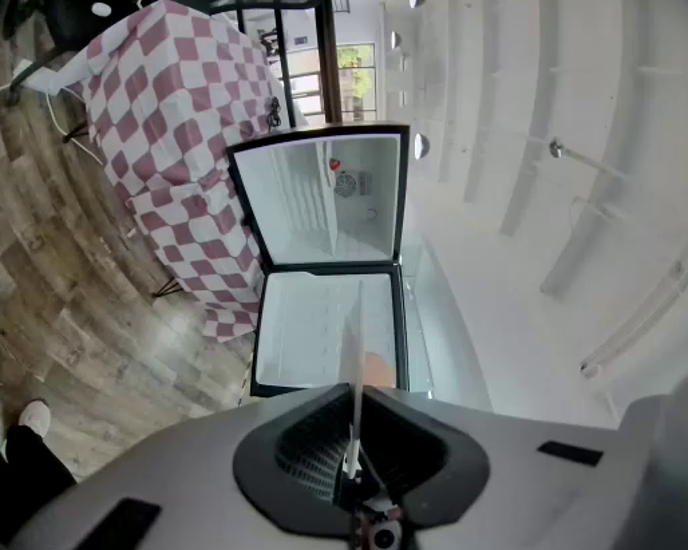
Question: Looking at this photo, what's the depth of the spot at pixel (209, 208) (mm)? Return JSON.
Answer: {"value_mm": 475}

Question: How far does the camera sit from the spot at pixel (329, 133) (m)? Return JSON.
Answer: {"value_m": 0.435}

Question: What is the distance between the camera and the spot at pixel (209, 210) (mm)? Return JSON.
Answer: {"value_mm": 479}

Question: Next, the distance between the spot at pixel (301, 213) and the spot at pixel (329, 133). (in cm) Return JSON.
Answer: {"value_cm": 40.8}

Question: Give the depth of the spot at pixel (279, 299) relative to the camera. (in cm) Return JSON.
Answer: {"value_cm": 62.8}

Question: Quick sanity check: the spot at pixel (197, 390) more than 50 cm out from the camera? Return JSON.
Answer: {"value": true}

